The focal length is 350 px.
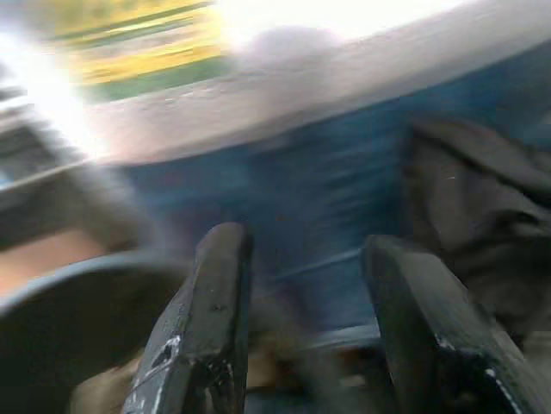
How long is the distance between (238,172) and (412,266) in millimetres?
234

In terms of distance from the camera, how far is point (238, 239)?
82 mm

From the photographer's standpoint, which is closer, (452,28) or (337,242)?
(452,28)

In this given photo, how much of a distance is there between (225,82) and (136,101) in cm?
5.4

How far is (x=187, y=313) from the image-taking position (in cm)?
6.2

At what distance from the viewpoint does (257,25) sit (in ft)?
0.63

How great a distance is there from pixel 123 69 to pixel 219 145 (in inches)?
3.58

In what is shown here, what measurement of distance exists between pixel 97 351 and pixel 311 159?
216mm

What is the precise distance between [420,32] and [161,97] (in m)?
0.17

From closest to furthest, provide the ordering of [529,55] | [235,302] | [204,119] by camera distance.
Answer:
[235,302], [204,119], [529,55]

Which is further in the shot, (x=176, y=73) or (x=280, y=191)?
(x=280, y=191)

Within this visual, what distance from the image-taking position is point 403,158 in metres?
0.33

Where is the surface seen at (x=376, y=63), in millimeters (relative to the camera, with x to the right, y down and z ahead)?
(68, -100, 242)

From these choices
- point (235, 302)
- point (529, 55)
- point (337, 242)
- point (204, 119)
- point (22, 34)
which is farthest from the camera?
point (337, 242)

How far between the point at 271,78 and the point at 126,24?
0.296 feet

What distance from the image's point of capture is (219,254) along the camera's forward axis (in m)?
0.07

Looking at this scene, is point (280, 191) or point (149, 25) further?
point (280, 191)

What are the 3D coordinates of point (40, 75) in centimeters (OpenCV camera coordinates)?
(-12.5, -6.8, 18.1)

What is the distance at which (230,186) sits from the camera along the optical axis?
0.999 ft

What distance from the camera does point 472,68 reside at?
0.28m

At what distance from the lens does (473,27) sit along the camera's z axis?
9.70 inches

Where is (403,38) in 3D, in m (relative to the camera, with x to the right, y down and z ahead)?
(0.083, -0.112, 0.232)

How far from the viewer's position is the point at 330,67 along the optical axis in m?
0.23
